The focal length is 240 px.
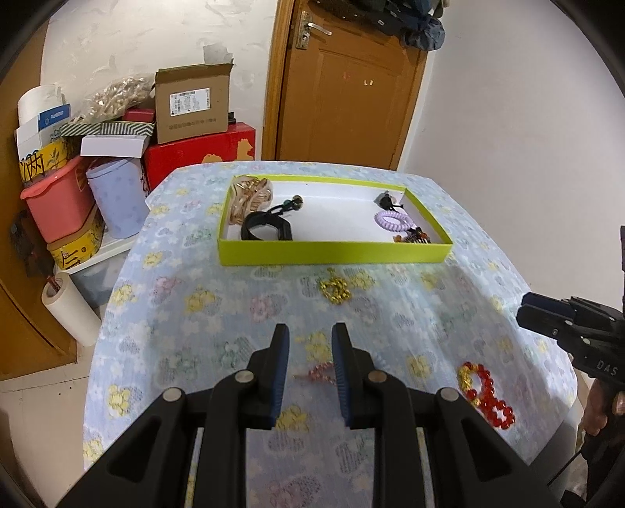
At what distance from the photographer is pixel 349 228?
1.010ft

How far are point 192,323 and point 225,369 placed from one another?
0.168ft

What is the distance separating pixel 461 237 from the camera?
346 mm

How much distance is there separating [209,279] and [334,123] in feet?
3.48

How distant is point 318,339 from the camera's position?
192mm

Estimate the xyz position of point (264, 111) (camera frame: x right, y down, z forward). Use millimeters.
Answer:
(-186, -650, 829)

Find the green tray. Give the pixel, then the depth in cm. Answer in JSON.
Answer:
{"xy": [332, 252], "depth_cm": 24.2}

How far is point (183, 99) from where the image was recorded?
0.53 m

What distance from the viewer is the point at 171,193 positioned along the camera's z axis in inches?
12.96

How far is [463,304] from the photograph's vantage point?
9.38 inches

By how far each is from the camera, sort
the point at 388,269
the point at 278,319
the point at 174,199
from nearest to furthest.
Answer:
the point at 278,319 → the point at 388,269 → the point at 174,199

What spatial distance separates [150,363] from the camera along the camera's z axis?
150mm

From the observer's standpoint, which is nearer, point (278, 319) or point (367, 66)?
point (278, 319)

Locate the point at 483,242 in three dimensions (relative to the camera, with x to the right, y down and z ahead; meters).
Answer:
(0.320, -0.048, 0.353)

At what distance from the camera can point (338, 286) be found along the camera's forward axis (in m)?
0.23

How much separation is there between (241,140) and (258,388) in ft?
2.78

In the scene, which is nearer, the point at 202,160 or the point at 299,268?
the point at 299,268

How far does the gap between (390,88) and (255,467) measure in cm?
145.8
